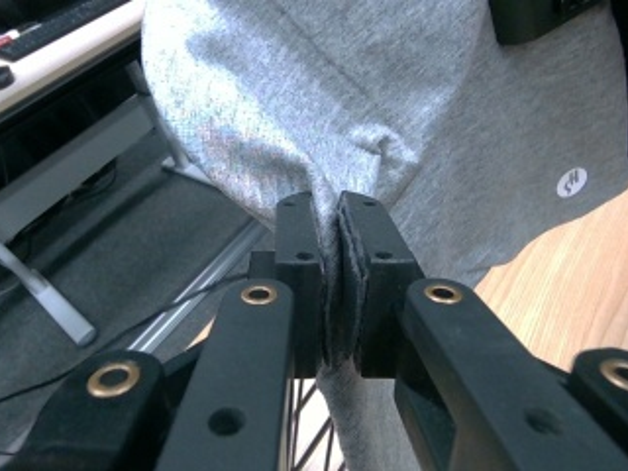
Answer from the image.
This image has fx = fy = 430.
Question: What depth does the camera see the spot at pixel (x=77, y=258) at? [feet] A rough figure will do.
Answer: 5 feet

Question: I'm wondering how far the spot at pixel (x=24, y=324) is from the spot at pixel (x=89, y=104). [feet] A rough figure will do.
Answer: 3 feet

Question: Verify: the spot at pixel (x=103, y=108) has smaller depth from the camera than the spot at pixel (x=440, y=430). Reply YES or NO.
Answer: NO

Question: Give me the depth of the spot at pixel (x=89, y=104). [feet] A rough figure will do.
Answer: 5 feet

